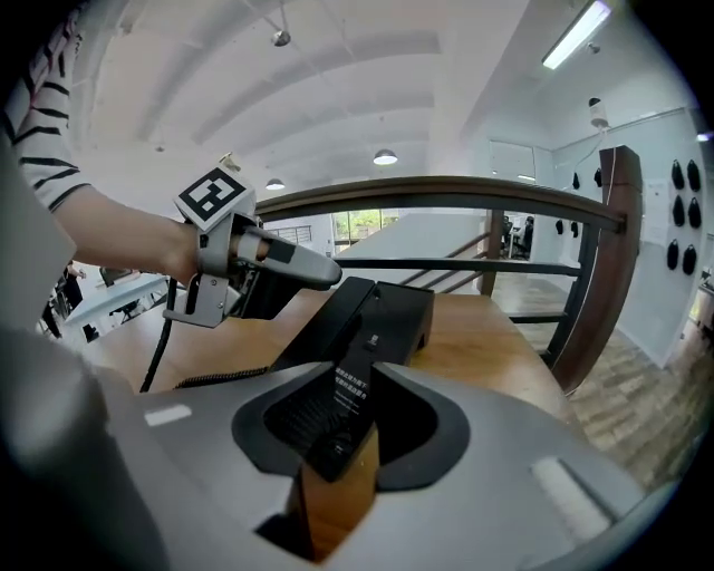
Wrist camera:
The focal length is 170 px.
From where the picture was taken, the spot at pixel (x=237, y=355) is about 0.244 meters away.
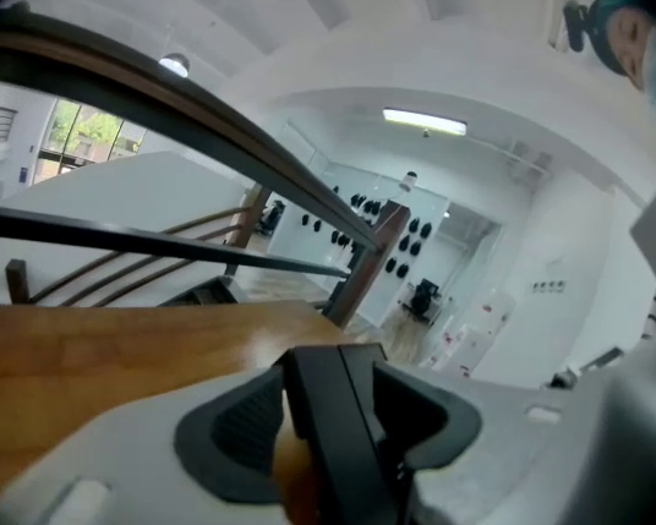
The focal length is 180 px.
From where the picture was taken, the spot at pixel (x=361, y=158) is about 3.495 meters away.
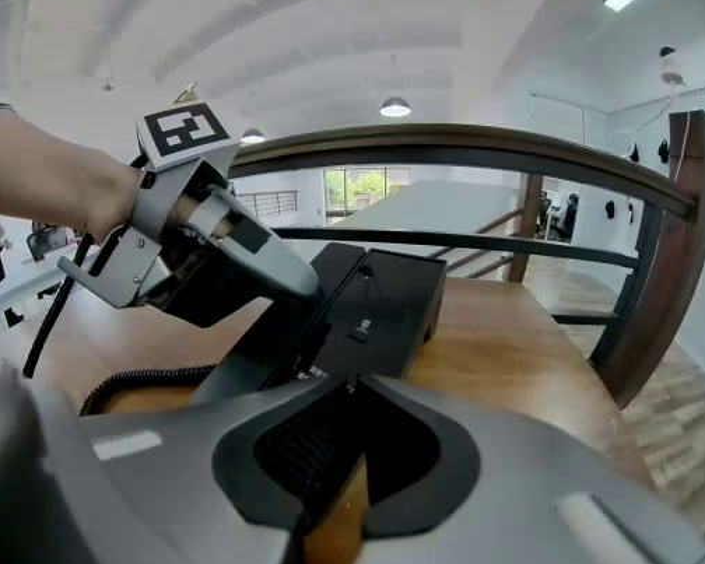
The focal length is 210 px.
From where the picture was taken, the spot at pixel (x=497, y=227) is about 1.629 meters away.
